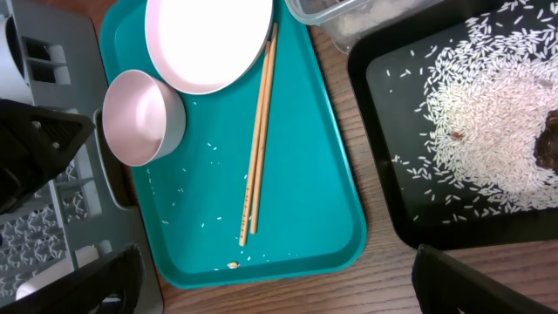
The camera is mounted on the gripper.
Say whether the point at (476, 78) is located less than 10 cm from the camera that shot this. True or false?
False
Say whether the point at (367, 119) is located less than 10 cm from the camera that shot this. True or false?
False
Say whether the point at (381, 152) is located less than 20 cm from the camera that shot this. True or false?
False
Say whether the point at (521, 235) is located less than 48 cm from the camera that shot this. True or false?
True
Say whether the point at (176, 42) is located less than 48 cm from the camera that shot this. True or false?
True
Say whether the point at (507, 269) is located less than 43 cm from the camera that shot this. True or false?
True
